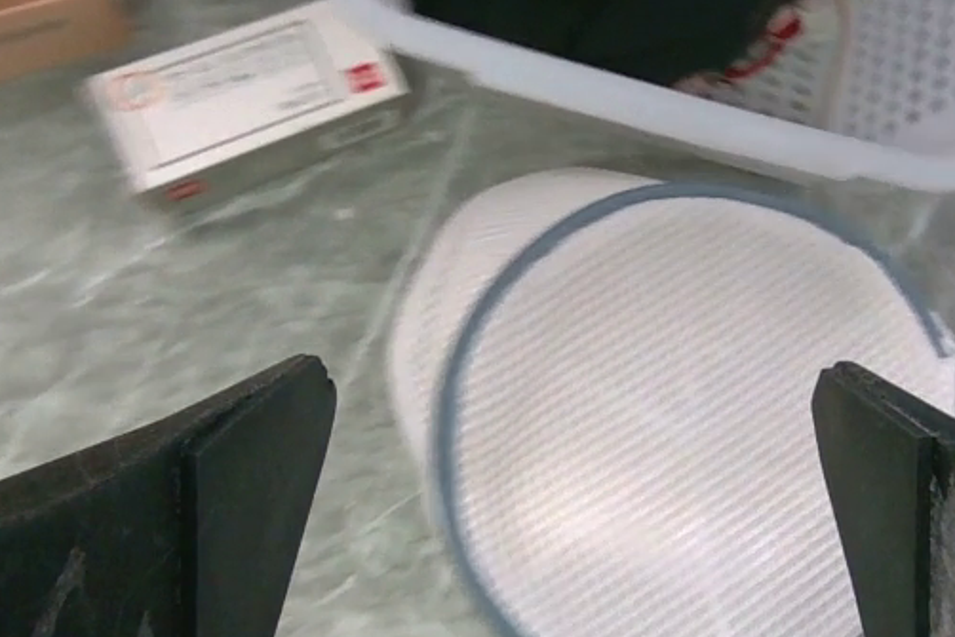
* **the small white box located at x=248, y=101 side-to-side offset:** left: 13.9 cm
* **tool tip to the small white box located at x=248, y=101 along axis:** 18.8 cm
